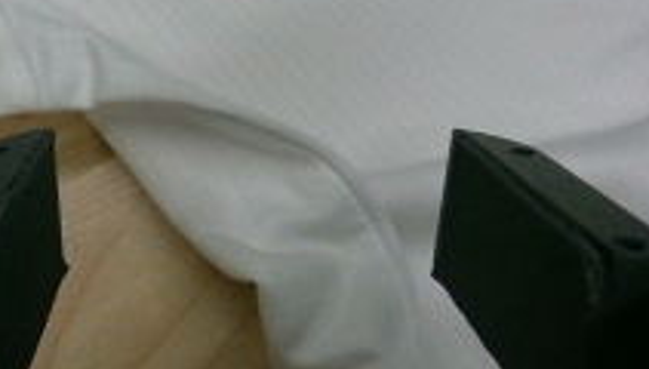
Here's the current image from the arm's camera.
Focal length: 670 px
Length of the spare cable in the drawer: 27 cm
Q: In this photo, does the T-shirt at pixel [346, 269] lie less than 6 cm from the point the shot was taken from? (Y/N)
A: N.
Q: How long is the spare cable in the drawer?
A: 27 cm
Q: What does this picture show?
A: A rumpled piece of white fabric lies on a light wooden surface, with two dark gripper fingers at the left and right edges.
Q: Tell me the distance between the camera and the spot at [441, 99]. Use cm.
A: The spot at [441, 99] sits about 15.6 cm away.
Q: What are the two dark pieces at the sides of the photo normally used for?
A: They are used to grasp and hold objects.
